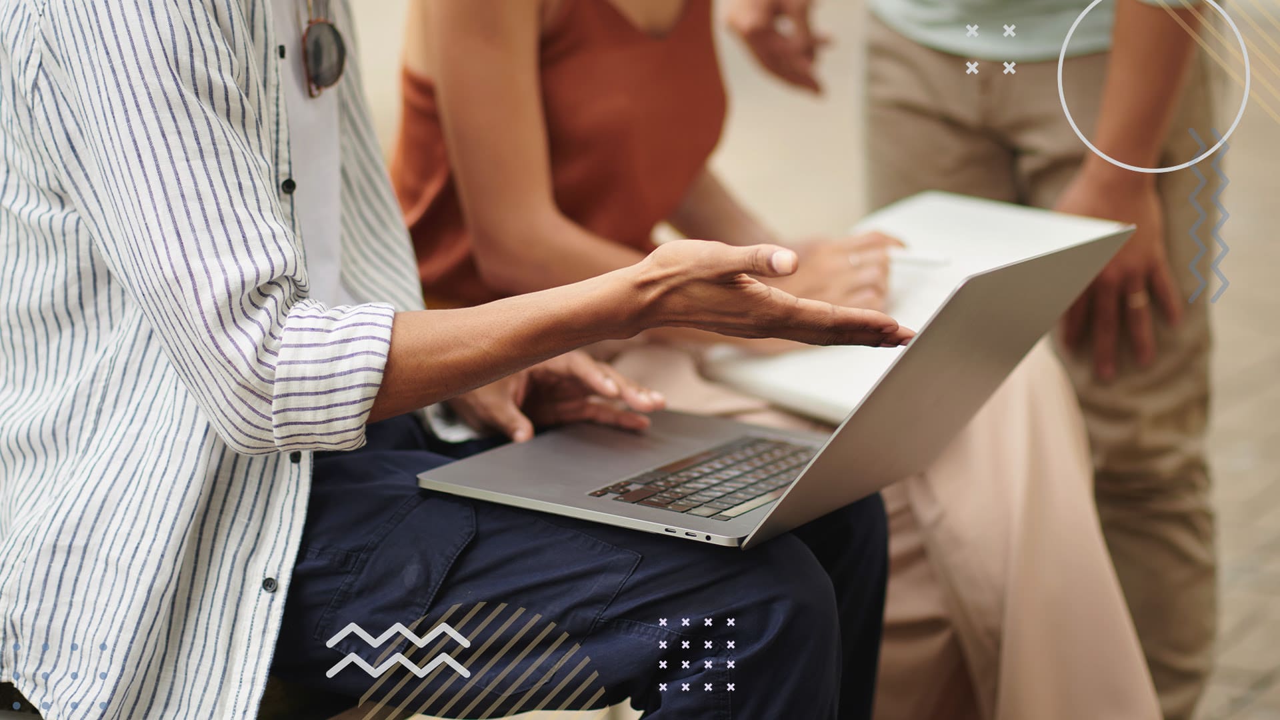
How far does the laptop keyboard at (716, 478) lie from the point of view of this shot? Maybe 93.3 cm.
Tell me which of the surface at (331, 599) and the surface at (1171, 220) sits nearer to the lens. The surface at (331, 599), I think.
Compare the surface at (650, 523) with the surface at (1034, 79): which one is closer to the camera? The surface at (650, 523) is nearer the lens.
